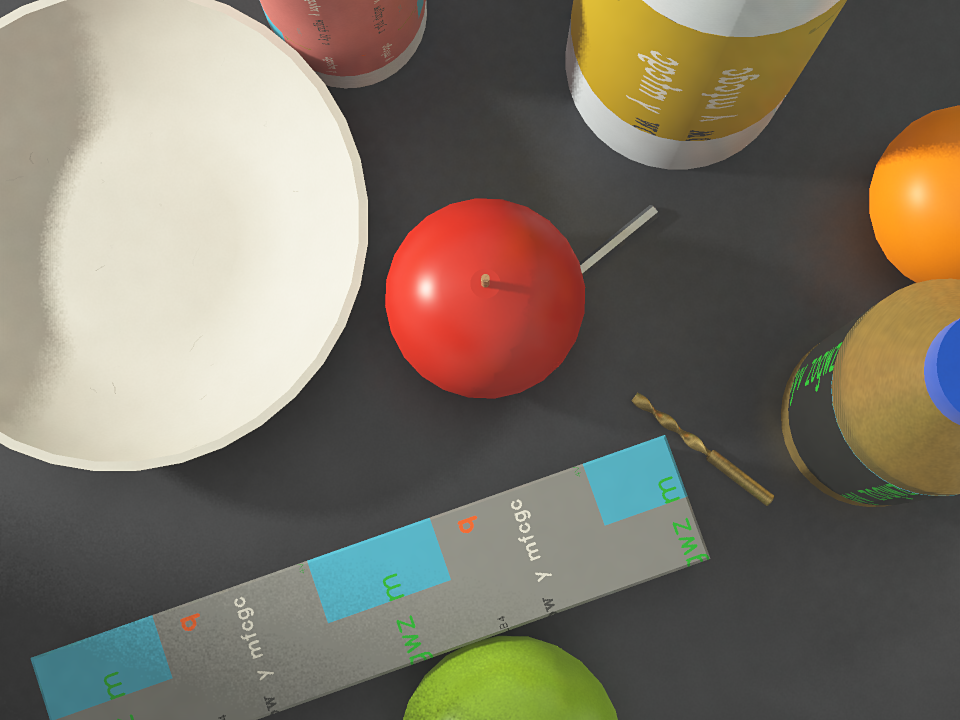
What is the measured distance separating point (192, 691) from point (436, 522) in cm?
9.0

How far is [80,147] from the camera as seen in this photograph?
0.599 meters

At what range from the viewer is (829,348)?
0.528m

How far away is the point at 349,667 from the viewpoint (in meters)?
0.538

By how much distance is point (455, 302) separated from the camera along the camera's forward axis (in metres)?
0.538

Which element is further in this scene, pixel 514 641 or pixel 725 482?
pixel 725 482

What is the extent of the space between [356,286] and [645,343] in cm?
10.2

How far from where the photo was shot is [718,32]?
451 millimetres

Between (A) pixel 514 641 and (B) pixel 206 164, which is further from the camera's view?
(B) pixel 206 164

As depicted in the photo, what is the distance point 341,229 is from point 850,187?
17.3 cm

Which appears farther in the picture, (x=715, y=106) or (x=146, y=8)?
(x=146, y=8)

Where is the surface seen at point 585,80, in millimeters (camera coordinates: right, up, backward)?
(34, 89, -566)

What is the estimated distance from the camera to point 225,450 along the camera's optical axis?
0.590 meters

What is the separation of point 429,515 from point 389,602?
0.054m

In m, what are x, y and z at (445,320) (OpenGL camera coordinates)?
(-0.010, 0.012, -0.539)

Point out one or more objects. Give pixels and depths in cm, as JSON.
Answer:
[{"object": "bowl", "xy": [165, 229], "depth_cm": 59.5}]

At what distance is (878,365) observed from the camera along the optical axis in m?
0.479

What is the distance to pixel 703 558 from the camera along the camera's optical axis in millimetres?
542
